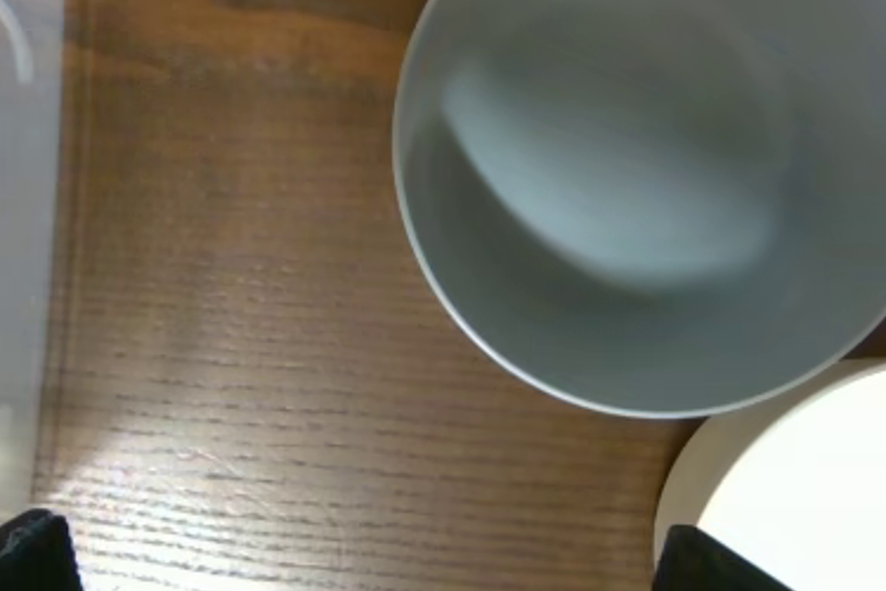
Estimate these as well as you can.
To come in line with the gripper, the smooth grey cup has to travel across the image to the left.
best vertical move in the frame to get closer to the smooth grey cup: up
